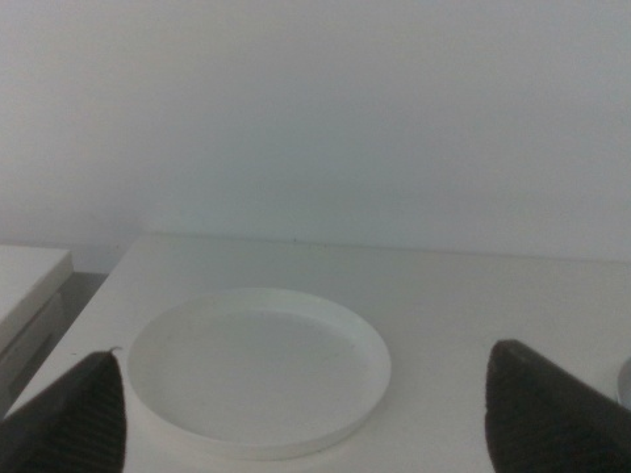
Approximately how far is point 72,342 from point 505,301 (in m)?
0.37

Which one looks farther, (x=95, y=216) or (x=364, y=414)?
(x=95, y=216)

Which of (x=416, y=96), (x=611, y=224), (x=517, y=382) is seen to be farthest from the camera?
(x=611, y=224)

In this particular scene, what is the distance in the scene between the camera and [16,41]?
0.57 m

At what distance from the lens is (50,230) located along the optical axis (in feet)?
2.16

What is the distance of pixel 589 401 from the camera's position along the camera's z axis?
92 mm

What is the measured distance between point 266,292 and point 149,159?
21.9cm

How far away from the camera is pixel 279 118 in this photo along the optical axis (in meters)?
0.59

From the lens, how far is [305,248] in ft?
2.08

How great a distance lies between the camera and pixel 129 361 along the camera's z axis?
1.304 ft

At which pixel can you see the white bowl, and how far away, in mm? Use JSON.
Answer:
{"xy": [303, 361], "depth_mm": 441}

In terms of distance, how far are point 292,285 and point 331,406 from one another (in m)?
0.18

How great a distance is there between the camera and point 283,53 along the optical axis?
0.57 metres

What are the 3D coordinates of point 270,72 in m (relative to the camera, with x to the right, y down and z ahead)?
(-0.044, -0.159, 0.577)

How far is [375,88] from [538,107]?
0.16 m

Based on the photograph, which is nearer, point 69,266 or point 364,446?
point 364,446

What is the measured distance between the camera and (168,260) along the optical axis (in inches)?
23.44

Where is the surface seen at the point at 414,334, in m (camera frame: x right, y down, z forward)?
(0.081, 0.080, 0.491)
